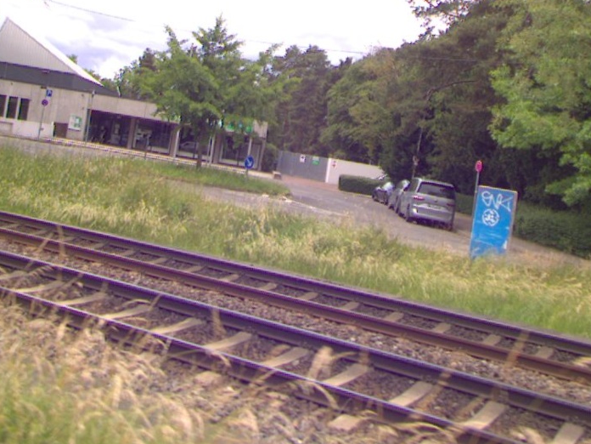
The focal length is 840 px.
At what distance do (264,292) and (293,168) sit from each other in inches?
2569

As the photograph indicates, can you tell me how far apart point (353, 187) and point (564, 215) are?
25.2 m

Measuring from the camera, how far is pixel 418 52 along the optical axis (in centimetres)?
3809

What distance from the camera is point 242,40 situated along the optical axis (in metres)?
39.3

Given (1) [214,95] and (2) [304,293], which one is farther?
(1) [214,95]

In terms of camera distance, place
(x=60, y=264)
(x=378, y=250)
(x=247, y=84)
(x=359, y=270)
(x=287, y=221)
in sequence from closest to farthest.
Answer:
1. (x=60, y=264)
2. (x=359, y=270)
3. (x=378, y=250)
4. (x=287, y=221)
5. (x=247, y=84)

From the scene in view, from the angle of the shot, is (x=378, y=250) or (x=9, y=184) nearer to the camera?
(x=378, y=250)

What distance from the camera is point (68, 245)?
12403mm

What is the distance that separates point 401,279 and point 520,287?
6.52 feet

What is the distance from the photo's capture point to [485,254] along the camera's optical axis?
712 inches

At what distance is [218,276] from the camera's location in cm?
1264

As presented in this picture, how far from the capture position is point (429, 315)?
446 inches

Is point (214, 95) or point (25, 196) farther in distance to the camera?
point (214, 95)

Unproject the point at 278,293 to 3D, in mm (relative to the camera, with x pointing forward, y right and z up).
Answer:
(11906, -238, -943)

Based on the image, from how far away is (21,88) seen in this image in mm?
72639

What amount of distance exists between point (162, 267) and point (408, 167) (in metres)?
44.0

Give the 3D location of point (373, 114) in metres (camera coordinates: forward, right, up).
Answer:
(60.68, 5.63, 7.56)

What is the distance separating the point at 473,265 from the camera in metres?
17.0

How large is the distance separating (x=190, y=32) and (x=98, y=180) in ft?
63.4

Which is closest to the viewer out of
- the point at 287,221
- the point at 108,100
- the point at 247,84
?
the point at 287,221

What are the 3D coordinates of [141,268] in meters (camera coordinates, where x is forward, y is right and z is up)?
(11.75, -2.16, -0.61)

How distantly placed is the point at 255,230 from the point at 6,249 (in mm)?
6533

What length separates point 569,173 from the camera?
3321 cm
